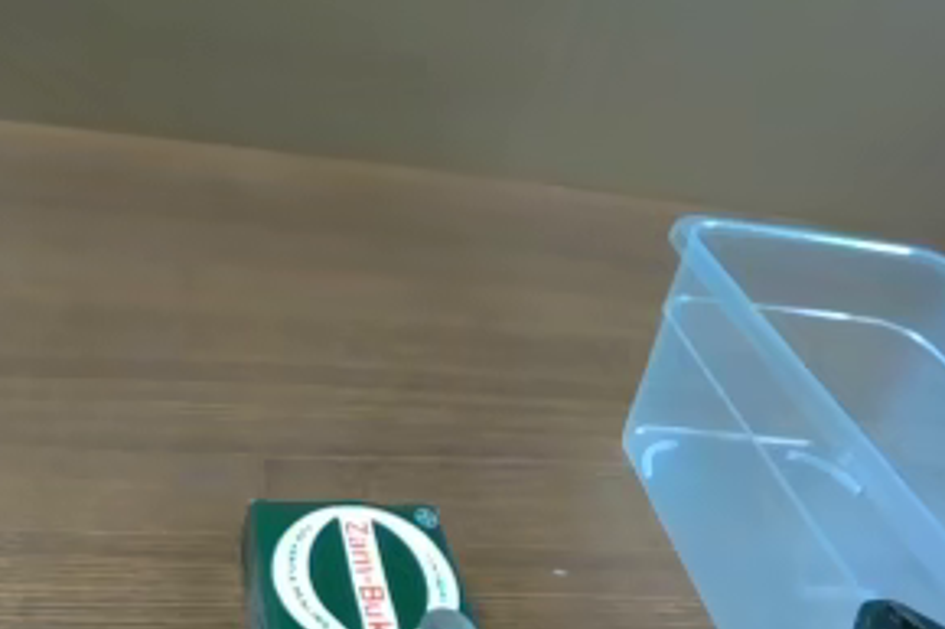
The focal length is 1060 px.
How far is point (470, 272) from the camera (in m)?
0.547
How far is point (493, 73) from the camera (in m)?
0.629
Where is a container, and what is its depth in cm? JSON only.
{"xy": [826, 438], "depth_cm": 30.5}
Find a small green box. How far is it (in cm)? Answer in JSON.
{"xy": [360, 617], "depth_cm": 29.5}
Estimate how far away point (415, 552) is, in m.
0.319
